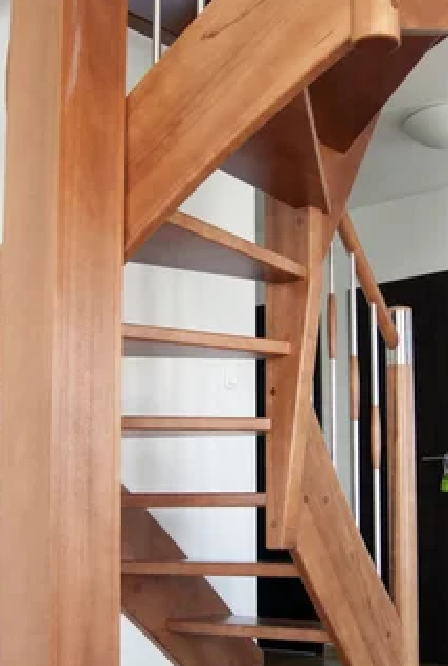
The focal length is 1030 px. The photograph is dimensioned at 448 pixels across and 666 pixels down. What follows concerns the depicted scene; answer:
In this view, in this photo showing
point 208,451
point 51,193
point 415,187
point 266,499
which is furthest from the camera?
point 415,187

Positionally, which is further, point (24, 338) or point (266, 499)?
point (266, 499)

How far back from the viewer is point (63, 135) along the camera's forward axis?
2.26 m

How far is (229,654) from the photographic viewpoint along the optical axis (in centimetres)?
374

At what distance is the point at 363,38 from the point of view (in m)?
2.04

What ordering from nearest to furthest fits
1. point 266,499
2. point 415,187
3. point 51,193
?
1. point 51,193
2. point 266,499
3. point 415,187

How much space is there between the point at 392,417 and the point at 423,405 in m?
2.34

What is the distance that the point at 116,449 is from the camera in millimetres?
2237

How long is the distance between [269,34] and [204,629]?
196cm

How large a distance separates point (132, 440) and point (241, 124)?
68.7 inches

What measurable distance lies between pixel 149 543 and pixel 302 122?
5.51 ft

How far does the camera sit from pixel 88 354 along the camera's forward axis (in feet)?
7.30

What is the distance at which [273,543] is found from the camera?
2.75 meters

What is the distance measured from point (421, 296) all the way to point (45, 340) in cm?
391

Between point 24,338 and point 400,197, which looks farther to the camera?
point 400,197

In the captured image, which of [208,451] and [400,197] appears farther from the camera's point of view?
[400,197]

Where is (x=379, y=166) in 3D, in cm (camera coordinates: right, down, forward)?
(81, -87, 543)

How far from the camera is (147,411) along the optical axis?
12.3 feet

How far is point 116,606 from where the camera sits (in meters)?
2.18

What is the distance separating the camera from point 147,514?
3.55m

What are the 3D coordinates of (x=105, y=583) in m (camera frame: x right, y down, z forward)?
(-0.25, 0.53, 2.17)

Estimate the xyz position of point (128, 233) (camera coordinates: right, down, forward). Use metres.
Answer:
(-0.22, -0.23, 2.36)

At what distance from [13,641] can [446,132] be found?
3.35 meters
